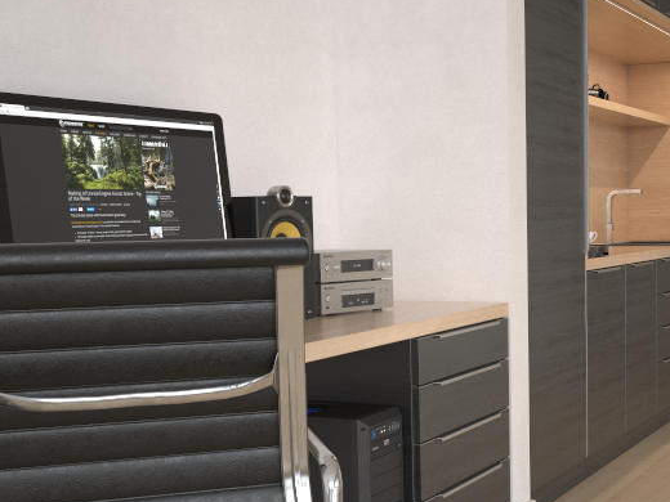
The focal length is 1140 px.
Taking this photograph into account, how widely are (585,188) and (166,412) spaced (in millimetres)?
2762

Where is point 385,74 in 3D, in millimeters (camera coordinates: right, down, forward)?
(164, -558, 3655)

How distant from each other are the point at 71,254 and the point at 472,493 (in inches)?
79.3

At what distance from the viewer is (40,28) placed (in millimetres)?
2656

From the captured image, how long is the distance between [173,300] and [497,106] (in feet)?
6.82

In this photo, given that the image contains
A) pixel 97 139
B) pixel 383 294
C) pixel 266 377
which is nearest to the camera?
pixel 266 377

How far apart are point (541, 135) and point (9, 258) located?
99.3 inches

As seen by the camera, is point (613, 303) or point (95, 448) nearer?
point (95, 448)

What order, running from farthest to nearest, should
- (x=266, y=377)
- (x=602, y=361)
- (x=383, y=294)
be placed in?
(x=602, y=361) > (x=383, y=294) > (x=266, y=377)

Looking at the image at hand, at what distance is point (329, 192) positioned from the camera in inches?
146

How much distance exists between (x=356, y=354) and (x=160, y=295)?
1502 mm

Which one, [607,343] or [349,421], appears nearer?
[349,421]

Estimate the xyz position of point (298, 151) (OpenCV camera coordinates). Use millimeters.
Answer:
(-109, -304, 3559)

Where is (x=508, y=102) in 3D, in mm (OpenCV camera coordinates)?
(524, -450, 3453)

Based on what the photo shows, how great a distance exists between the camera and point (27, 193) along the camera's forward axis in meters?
2.44

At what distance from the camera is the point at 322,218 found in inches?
145

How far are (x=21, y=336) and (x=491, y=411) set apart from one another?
2.04m

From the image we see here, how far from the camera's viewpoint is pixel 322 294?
311cm

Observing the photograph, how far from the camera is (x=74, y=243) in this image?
1.49 metres

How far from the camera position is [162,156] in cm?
277

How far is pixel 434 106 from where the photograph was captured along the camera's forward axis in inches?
141

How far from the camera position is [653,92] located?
6.54m

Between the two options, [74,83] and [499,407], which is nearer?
[74,83]
